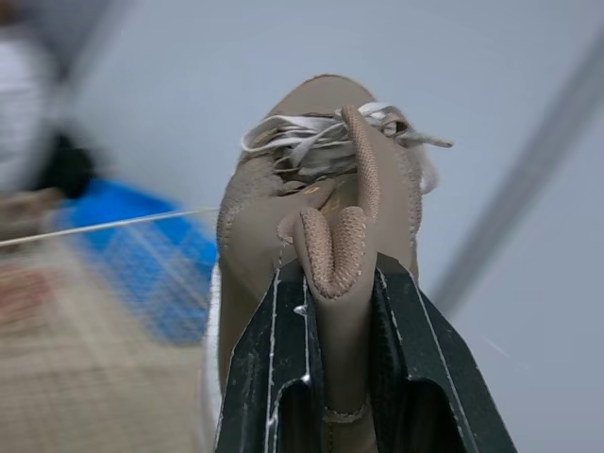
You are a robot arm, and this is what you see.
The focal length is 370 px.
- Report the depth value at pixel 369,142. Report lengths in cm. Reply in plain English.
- About 11.0 centimeters from the camera.
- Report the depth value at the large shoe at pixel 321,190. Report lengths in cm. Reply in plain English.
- About 11.8 centimeters from the camera.
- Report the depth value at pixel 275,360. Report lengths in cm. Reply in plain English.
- About 6.1 centimeters from the camera.
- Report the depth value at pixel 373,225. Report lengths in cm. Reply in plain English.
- About 8.3 centimeters from the camera.
